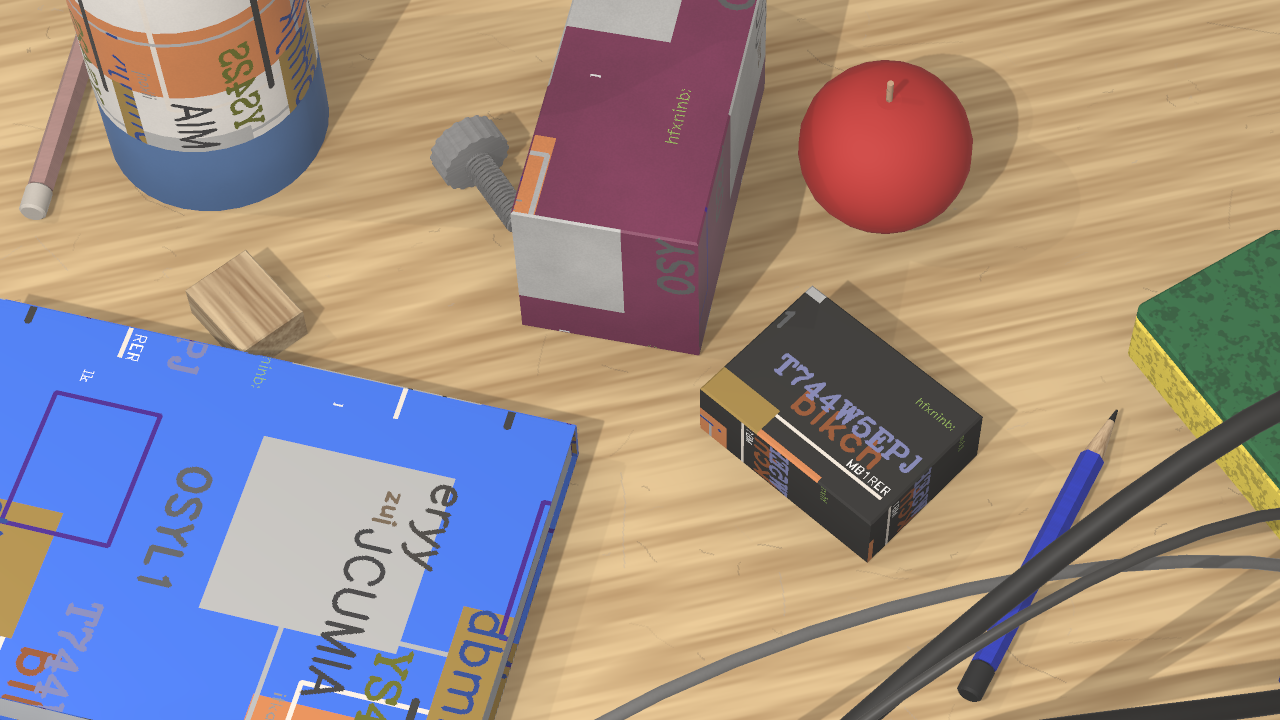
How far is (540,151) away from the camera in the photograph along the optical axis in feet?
3.510

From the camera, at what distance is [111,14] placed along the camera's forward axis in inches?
41.43

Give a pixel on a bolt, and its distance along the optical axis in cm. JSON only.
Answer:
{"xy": [476, 162], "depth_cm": 113.9}

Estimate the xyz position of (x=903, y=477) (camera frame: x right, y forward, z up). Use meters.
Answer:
(0.094, 1.050, -0.042)

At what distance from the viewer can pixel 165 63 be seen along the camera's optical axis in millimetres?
1071

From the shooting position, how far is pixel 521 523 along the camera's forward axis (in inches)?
41.44

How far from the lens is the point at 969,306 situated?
112.2 centimetres

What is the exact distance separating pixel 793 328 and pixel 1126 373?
5.07 inches

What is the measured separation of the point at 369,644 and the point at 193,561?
72 mm

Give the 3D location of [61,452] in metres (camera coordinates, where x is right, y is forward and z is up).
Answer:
(-0.210, 1.072, -0.034)

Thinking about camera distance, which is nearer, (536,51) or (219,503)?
(219,503)

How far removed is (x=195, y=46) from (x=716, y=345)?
0.224 metres

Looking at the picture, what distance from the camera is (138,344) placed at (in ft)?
3.593

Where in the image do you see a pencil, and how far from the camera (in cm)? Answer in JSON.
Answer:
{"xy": [1048, 532], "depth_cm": 106.1}

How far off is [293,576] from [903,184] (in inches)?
10.52

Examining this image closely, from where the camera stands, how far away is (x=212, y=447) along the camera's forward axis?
3.516 feet

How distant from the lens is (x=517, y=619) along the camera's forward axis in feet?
3.449

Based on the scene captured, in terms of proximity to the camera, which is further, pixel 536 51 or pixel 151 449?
pixel 536 51

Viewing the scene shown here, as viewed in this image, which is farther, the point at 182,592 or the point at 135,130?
the point at 135,130
